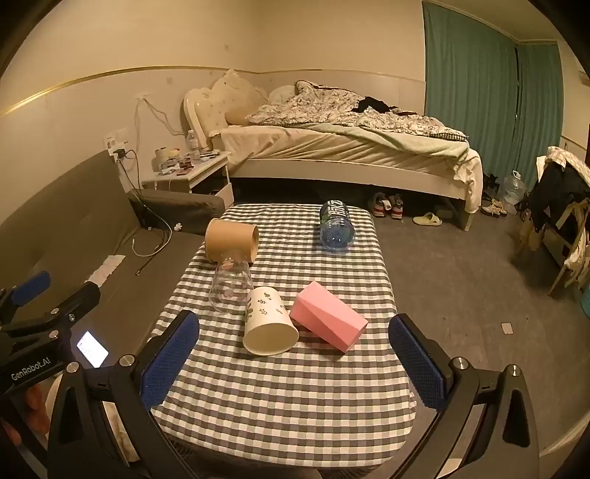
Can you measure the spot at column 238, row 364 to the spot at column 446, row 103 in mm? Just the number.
3311
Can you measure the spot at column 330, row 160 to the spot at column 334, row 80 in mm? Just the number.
1680
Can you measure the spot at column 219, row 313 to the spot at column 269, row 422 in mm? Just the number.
195
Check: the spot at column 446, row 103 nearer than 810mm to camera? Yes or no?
No
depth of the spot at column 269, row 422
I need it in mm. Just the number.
214
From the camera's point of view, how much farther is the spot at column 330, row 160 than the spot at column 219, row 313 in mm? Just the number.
1026
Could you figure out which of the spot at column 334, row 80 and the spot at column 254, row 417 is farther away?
spot at column 334, row 80
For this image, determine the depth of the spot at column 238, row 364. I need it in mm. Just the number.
279
